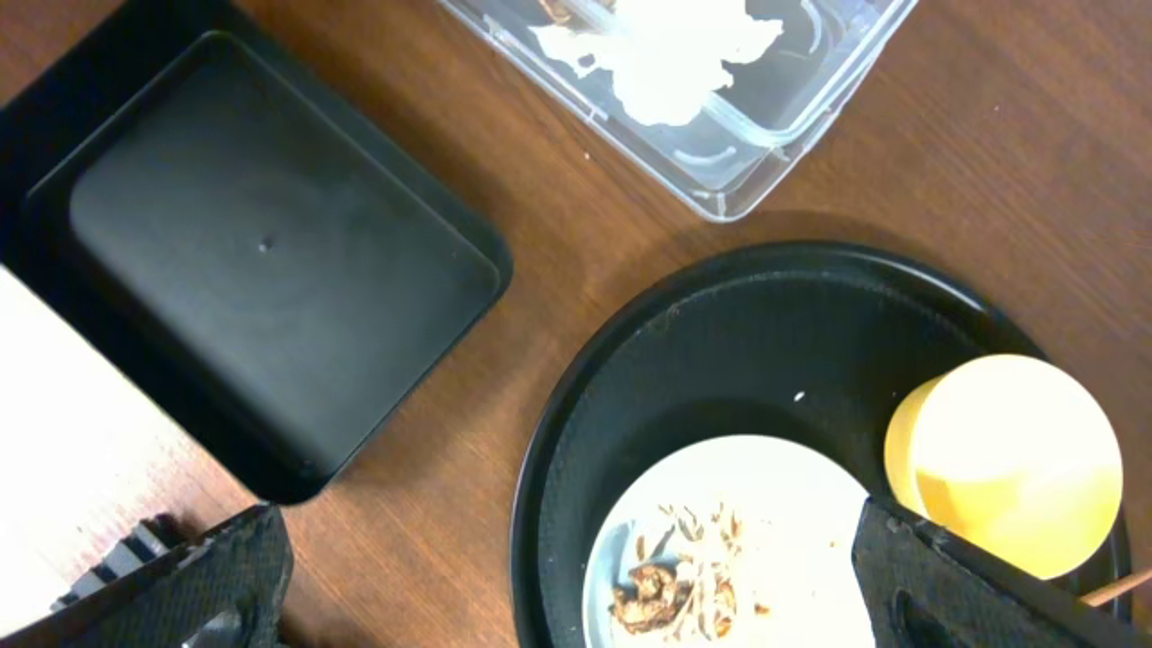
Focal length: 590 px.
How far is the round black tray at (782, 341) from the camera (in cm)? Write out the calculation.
Actual size ≈ 31.1 cm
Opposite edges: (513, 518), (970, 291)
Apparent size = √((970 − 513)² + (518 − 291)²) = 510 px
Depth = focal length × actual size ÷ apparent size = 590 × 31.1 ÷ 510 = 36.0 cm
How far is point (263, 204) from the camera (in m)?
0.353
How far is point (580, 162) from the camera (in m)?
0.374
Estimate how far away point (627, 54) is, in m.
0.360
